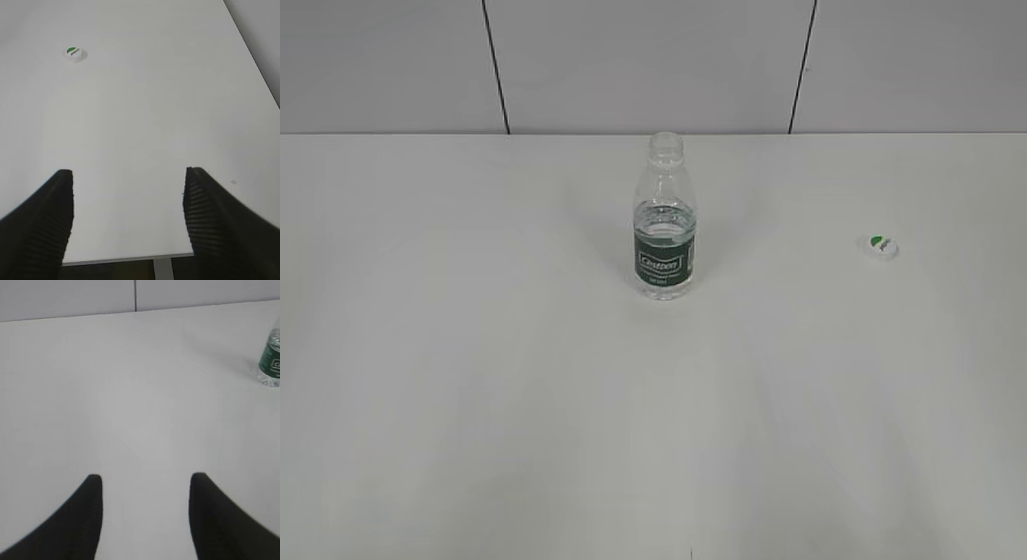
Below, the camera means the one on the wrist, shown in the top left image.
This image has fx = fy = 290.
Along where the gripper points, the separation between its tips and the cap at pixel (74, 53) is four hundred twenty-four millimetres.
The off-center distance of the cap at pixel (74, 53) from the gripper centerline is ninety-two millimetres to the left.
